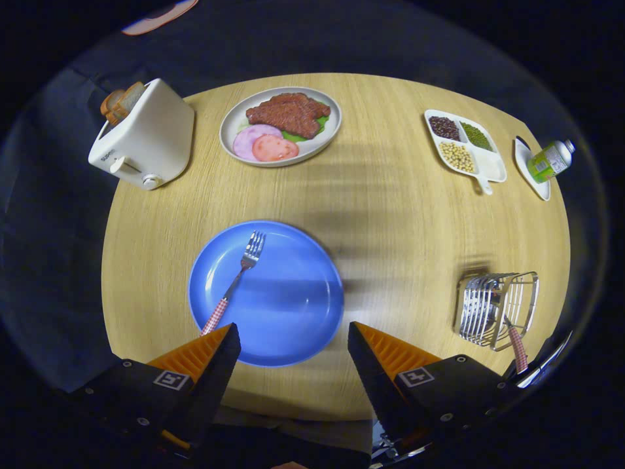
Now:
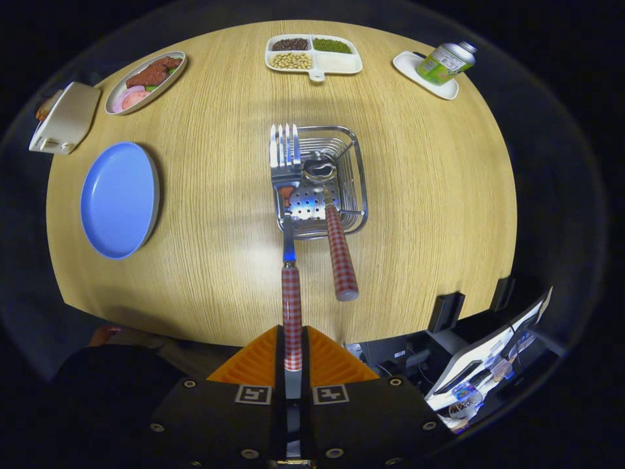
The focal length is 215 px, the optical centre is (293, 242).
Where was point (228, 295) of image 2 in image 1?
hidden
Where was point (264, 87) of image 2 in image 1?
[440, 188]
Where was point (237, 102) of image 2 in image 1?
[419, 203]
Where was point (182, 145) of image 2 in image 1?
[363, 244]
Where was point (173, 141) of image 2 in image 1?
[350, 236]
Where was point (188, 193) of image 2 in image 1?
[370, 303]
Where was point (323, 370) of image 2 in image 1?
on the gripper
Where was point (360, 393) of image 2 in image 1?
on the gripper
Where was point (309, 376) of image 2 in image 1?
on the gripper
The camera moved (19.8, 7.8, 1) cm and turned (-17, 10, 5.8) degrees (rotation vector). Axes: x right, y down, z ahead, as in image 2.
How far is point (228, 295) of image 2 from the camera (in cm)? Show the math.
In image 1: hidden, so can't triangulate
Estimated depth ≈ 28.2 cm
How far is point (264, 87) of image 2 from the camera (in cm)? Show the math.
In image 1: (440, 188)
Lens distortion: too large to triangulate
Estimated depth ≈ 23.0 cm
